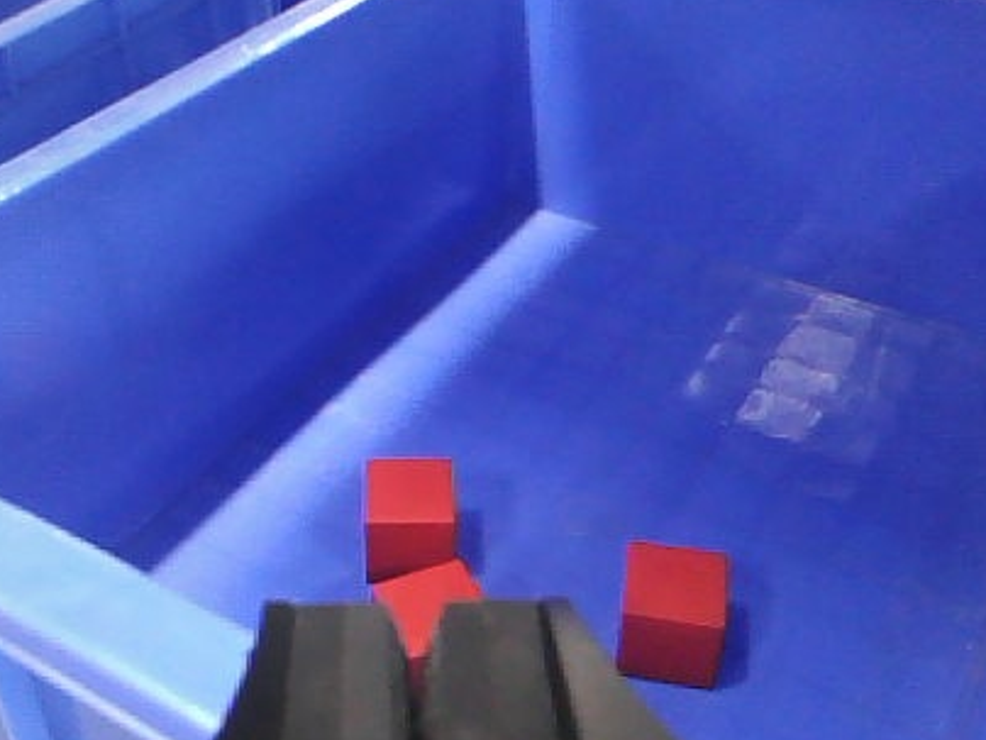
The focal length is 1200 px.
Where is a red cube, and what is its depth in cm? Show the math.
Pixel: (674, 584)
Opposite edges: (668, 679), (682, 547)
Size in the image = sqrt((682 - 668)**2 + (679 - 547)**2) = 133 px
True size ~ 4.6 cm
Depth = focal length * true size / size in the image = 1200 * 4.6 / 133 = 41.5 cm
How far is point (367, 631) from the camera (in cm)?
10.6
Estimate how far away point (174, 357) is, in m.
0.481
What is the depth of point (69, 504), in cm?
45.7
